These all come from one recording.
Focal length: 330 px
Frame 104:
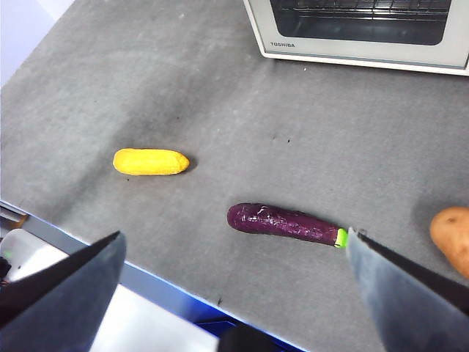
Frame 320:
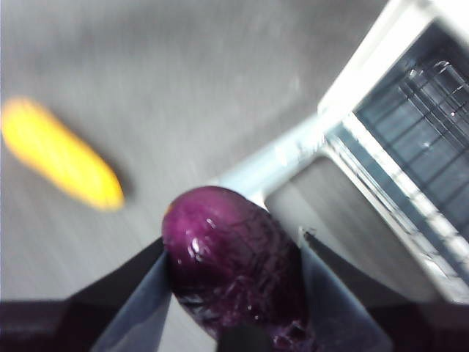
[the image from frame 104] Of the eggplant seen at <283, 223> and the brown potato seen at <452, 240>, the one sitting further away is the eggplant.
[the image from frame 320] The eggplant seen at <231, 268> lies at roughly 9.8 cm from the camera.
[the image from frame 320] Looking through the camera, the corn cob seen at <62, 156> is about 29.6 cm away.
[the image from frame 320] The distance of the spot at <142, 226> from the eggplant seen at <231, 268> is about 24.6 cm.
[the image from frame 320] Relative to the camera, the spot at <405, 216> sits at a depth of 33.6 cm.
